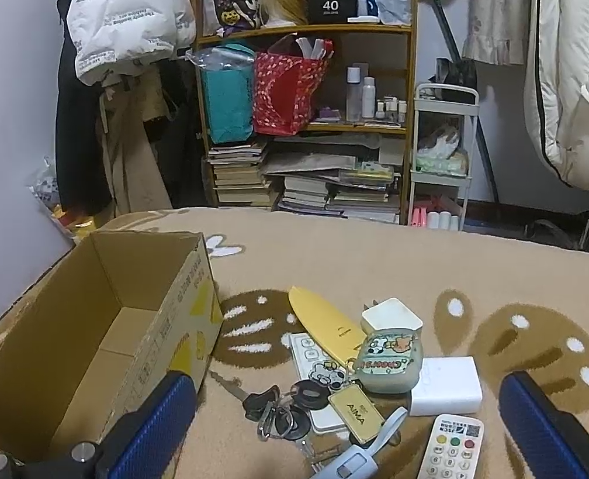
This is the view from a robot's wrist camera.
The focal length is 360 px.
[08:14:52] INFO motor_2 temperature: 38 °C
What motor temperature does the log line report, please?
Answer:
It reports 38 °C.
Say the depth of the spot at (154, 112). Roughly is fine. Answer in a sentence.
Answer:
In this image, the depth of the spot at (154, 112) is roughly 1148mm.
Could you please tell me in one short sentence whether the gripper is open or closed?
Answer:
The gripper is open.
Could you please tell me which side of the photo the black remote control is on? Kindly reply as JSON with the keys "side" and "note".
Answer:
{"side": "right", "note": "The remote control is white, not black."}
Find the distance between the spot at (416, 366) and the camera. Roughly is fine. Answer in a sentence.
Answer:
The distance from the camera to the spot at (416, 366) is 268mm.
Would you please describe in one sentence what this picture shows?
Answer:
Two blue gripper fingers reach over a beige and brown patterned surface holding an open cardboard box and an assortment of small items, with cluttered shelves and hanging clothes in the background.
